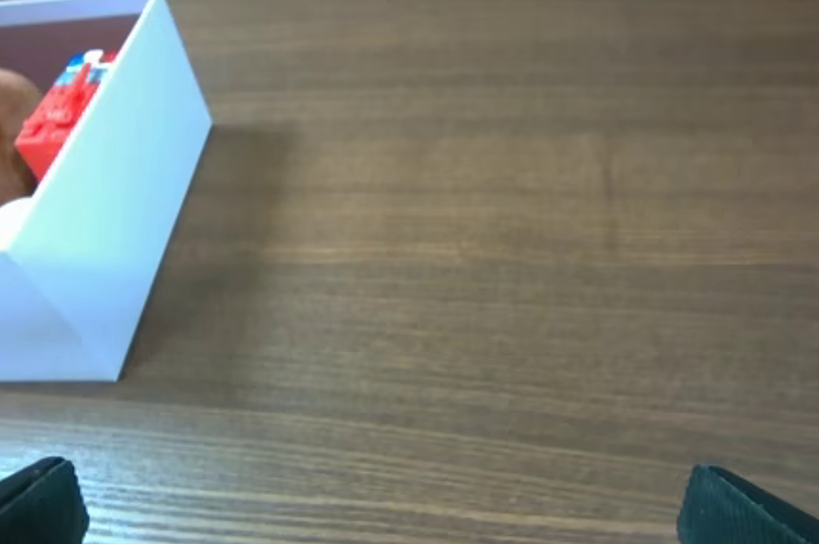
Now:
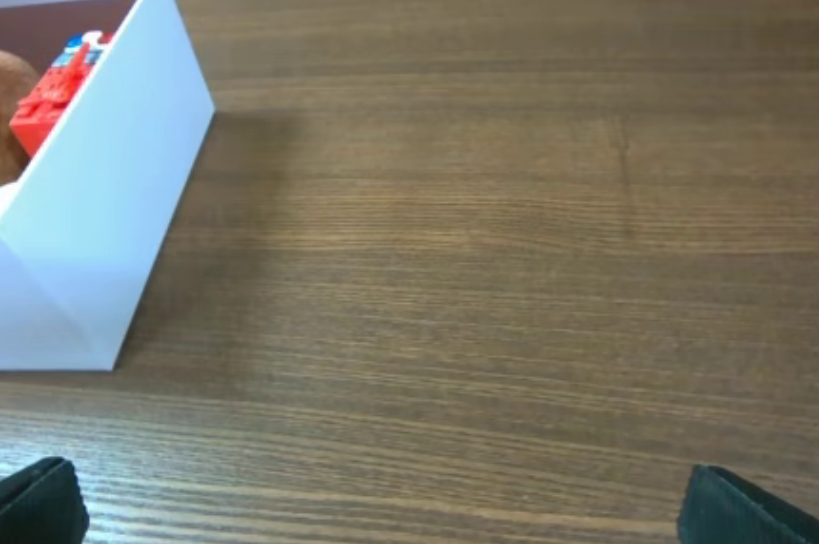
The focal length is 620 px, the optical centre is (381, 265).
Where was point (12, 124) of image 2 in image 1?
[17, 143]
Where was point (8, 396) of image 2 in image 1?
[17, 407]
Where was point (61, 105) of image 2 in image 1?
[66, 125]
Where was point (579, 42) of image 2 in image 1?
[566, 57]
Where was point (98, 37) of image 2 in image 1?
[99, 55]
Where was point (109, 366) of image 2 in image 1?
[114, 376]
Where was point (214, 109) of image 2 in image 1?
[211, 122]
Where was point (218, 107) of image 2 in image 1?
[214, 120]
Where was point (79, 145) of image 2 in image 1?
[84, 166]
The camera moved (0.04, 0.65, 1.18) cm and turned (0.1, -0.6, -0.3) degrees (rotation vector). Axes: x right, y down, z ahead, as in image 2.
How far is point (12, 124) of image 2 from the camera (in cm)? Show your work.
Same point in image 1: (17, 143)
Lens distortion: small
Without the rotation = (17, 143) rotated by (-0.1, 0.6, 0.3) degrees = (26, 143)
Disparity in y = 143 − 124 = 19 px
Pixels from centre = 143 − 265 = -122 px
Depth = (focal length × move down − pixels from centre × move ahead) / disparity = (620 × 0.65 − (-122) × 1.18) / 19 = (403 − (-143.96)) / 19 = 546.96 / 19 = 28.8 cm
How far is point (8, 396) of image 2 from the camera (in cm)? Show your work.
Same point in image 1: (17, 407)
Lens distortion: small
Without the rotation = (17, 407) rotated by (-0.1, 0.6, 0.3) degrees = (25, 405)
Disparity in x = 25 − 8 = 17 px
Pixels from centre = 25 − 381 = -356 px
Depth = (focal length × move right − pixels from centre × move ahead) / disparity = (620 × 0.04 − (-356) × 1.18) / 17 = (24.8 − (-420.08)) / 17 = 444.88 / 17 = 26.2 cm
